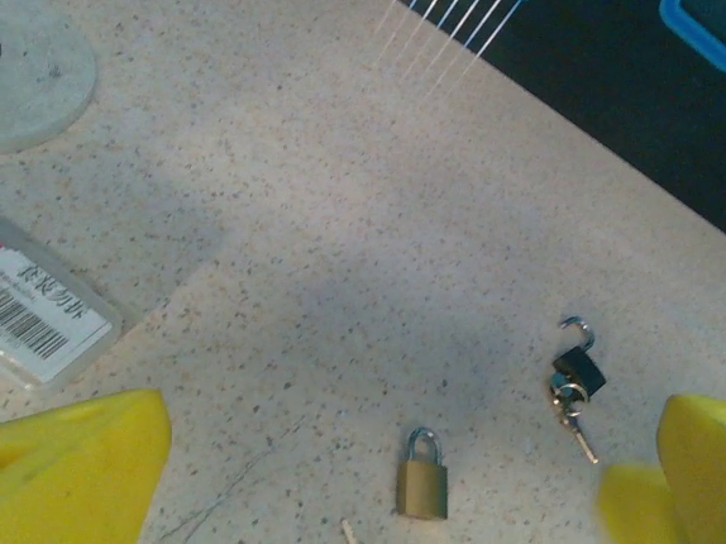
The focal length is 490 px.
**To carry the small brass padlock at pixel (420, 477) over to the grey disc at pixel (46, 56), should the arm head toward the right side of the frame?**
no

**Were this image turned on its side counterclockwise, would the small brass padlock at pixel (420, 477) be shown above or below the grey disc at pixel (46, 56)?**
above

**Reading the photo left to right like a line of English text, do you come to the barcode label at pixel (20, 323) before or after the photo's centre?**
before

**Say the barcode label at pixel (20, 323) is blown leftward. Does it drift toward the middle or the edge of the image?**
the edge

